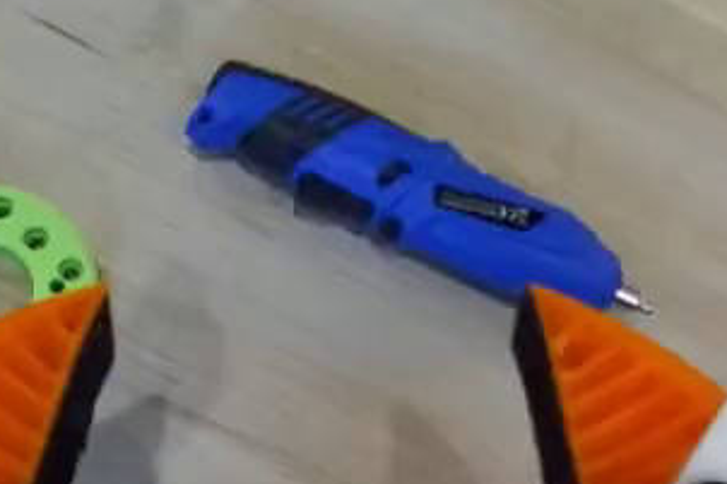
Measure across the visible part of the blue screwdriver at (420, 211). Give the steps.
Actual size ≈ 4.9 cm
Edges: (403, 252), (449, 149)
Size in pixels = sqrt((449 - 403)^2 + (252 - 149)^2) = 113 px
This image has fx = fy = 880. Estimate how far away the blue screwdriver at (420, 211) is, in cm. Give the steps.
Distance from the camera = focal length * actual size / size in pixels = 880 * 4.9 / 113 = 38.2 cm
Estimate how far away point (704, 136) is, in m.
0.47
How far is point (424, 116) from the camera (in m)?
0.43
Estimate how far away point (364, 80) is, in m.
0.43
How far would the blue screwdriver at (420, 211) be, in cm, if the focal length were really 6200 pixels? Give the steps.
Distance from the camera = focal length * actual size / size in pixels = 6200 * 4.9 / 113 = 268.8 cm
